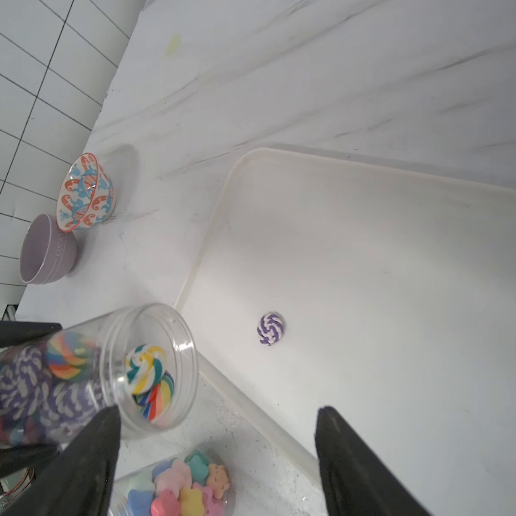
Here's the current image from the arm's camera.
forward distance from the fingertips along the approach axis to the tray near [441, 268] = 11.3 centimetres
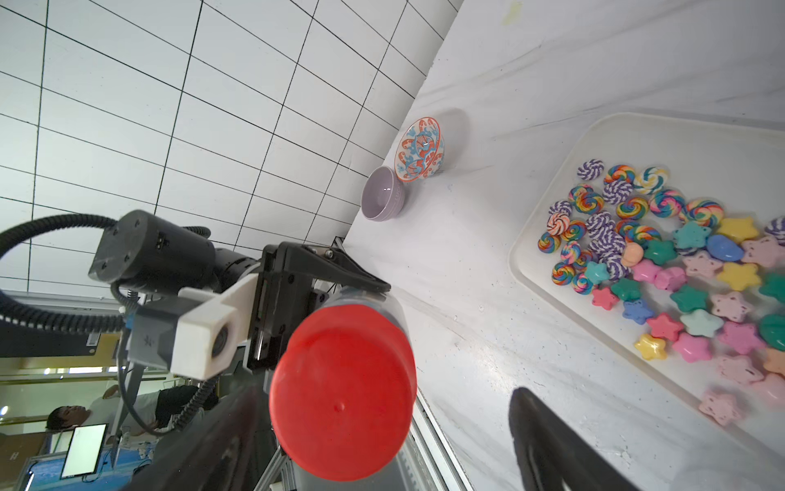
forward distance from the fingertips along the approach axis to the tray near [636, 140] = 26.8 centimetres
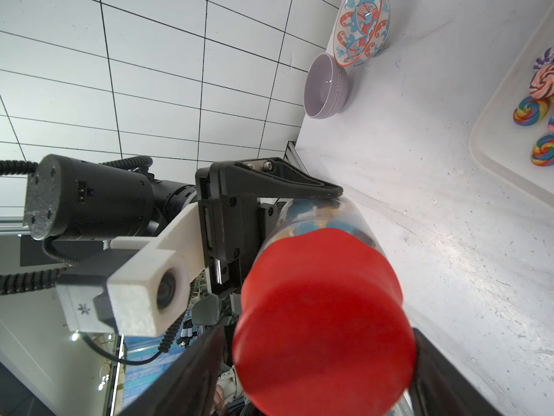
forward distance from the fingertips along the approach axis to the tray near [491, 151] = 19.7 centimetres
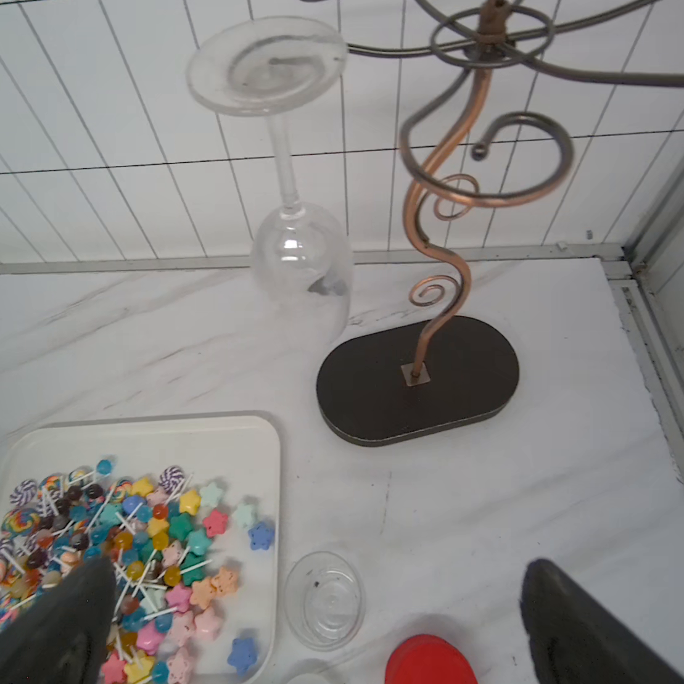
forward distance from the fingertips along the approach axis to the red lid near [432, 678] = 11.1 centimetres
